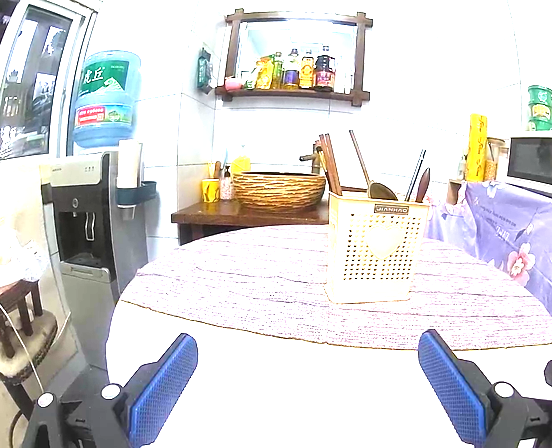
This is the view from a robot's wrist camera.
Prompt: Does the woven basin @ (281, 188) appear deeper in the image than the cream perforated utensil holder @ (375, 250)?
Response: yes

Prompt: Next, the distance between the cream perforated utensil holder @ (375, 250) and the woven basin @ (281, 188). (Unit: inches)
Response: 26 inches

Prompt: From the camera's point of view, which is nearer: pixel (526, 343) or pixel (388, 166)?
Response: pixel (526, 343)

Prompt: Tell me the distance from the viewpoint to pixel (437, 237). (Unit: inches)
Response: 33 inches

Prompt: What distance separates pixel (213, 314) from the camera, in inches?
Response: 13 inches

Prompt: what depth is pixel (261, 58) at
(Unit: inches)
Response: 47 inches

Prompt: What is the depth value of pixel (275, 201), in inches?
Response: 39 inches

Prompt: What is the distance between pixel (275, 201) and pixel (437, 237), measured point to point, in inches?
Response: 24 inches

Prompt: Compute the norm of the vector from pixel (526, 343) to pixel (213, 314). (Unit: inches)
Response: 17 inches

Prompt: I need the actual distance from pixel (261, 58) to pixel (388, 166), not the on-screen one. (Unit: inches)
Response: 34 inches

